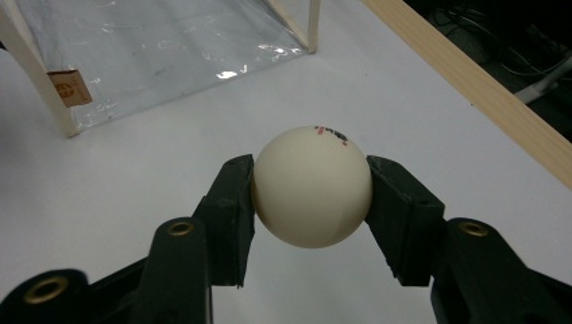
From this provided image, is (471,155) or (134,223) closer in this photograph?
(134,223)

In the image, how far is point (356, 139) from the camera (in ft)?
0.893

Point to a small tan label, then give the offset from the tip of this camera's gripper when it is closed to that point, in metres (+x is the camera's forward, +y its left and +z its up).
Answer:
(66,87), offset (0.090, 0.161, 0.058)

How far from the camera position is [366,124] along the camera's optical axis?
11.12 inches

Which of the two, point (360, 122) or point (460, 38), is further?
point (460, 38)

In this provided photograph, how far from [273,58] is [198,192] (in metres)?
0.167

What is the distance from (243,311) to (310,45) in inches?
10.32

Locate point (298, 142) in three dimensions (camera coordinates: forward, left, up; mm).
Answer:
(85, -4, 6)

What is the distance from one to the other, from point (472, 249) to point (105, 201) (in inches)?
8.93

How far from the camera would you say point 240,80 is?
0.949 ft

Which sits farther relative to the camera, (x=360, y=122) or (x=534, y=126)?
(x=534, y=126)

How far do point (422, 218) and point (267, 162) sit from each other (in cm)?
4.4

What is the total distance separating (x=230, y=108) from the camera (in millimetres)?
270

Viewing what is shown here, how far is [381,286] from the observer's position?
0.685 feet

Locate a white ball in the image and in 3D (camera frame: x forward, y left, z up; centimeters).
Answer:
[310,185], at (8.0, -0.7, -0.7)

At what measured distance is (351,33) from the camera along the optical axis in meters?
0.353

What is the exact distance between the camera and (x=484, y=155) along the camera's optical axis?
0.930 ft

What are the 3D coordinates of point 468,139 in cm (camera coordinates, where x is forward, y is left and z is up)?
(29.1, -18.3, 2.2)

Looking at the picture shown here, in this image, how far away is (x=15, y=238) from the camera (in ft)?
0.629
